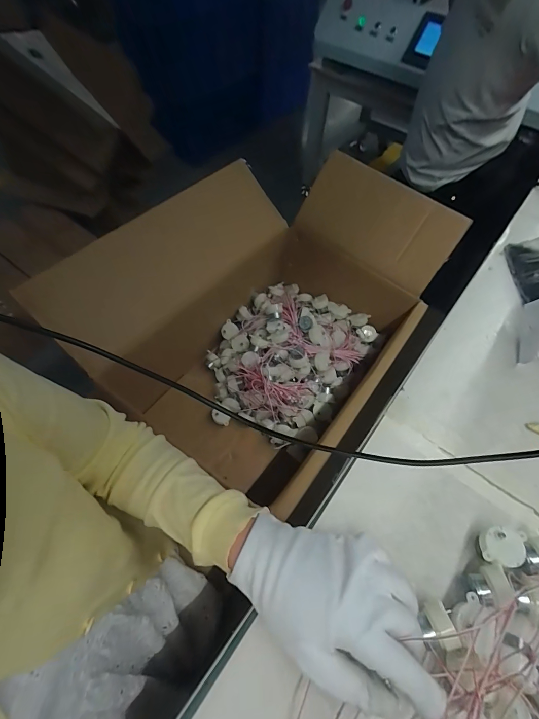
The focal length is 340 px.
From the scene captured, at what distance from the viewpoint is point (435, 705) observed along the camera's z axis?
222 mm

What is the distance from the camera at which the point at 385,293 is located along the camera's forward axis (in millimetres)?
626

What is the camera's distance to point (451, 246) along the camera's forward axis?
558mm

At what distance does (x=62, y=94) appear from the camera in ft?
3.180

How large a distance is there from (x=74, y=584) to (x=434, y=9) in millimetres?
1799

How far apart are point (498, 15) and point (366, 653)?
0.942 meters

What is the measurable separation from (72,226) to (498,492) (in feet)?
4.795

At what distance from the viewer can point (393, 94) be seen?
1200 millimetres

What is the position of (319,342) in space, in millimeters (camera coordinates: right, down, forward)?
(89, -30, 614)

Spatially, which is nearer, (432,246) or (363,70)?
(432,246)

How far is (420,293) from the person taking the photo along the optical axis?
581mm

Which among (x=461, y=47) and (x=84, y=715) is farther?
(x=461, y=47)

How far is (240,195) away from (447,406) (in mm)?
452

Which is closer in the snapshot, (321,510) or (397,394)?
(321,510)

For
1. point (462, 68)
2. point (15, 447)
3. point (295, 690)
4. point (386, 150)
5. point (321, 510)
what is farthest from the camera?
point (386, 150)

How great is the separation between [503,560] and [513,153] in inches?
39.30

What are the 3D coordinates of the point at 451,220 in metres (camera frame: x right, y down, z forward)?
(0.283, -0.216, 0.541)

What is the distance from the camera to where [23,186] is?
4.074 feet

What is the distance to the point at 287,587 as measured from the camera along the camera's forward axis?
0.249 metres

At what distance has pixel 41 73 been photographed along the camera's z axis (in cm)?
92.7

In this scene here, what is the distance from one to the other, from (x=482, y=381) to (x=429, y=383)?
0.218 ft

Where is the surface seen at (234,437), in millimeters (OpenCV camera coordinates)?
(-59, 132, 573)

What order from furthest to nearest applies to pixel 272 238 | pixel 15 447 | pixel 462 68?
pixel 462 68 → pixel 272 238 → pixel 15 447
